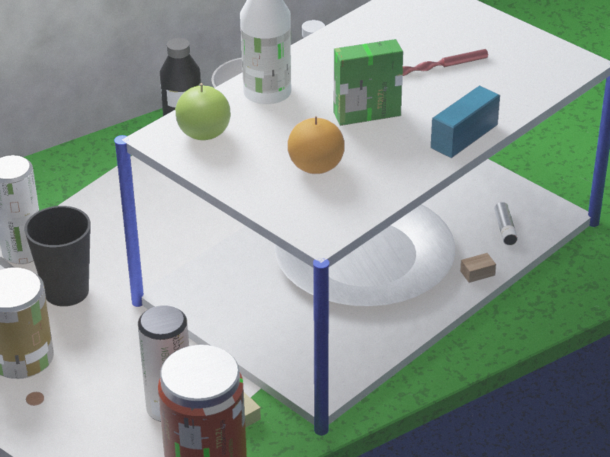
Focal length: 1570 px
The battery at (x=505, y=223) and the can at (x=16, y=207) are 0.60 m apart.
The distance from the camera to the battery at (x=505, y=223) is 1.96 m.
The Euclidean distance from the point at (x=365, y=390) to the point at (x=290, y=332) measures 0.13 m.
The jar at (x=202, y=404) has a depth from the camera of 1.57 m.
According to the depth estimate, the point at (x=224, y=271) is 1.92 m from the camera.
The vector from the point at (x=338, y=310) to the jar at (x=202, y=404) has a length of 0.33 m.
